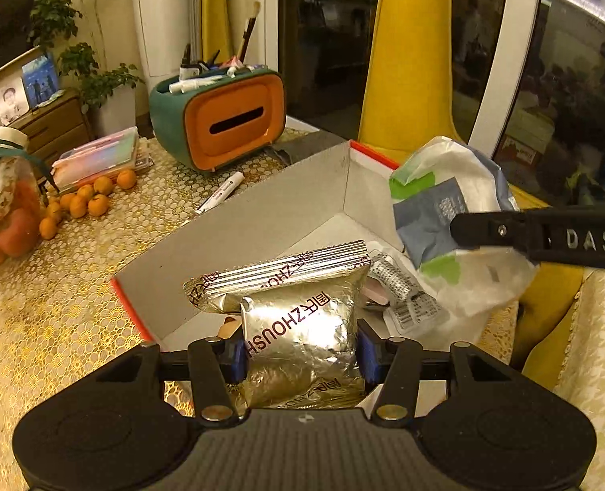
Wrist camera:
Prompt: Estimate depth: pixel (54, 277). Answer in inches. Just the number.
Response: 12.1

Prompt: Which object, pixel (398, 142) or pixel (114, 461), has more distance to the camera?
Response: pixel (398, 142)

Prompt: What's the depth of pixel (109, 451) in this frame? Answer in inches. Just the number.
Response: 1.5

